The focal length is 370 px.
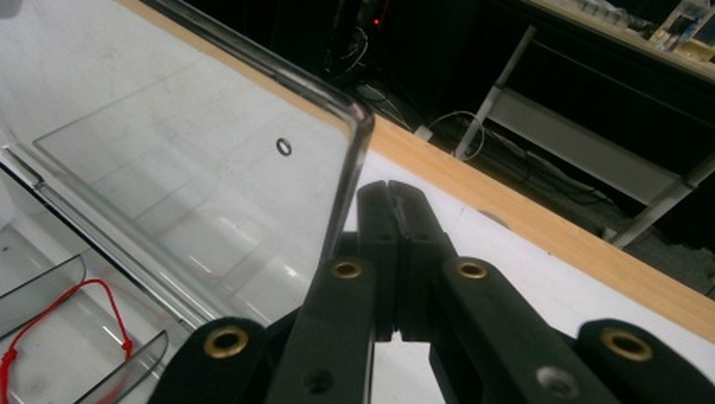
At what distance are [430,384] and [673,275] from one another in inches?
71.40

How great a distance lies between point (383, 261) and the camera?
8.1 centimetres

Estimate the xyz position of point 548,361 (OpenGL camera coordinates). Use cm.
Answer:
(2.6, -2.2, -5.0)

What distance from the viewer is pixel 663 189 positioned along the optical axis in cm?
134.3

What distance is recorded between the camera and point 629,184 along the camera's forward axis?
1.398 meters

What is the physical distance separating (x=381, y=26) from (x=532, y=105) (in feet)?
2.761

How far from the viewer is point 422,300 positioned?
8.1 centimetres

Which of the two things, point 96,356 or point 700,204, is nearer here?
point 96,356

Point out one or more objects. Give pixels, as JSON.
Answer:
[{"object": "red cord", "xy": [9, 357]}]

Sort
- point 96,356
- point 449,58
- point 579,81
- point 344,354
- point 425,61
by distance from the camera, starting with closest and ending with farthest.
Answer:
point 344,354, point 96,356, point 579,81, point 449,58, point 425,61

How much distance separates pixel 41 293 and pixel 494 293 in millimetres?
198

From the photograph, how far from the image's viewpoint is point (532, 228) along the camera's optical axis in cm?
35.7

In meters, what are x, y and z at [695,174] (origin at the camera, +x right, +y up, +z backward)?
(1.151, 0.094, -1.236)

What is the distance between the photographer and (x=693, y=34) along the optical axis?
0.874 m

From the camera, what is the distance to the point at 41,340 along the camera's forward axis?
6.45 inches

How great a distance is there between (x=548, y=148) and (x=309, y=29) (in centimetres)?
107.4

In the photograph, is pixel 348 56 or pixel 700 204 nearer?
pixel 700 204

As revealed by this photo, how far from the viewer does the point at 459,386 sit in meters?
0.064
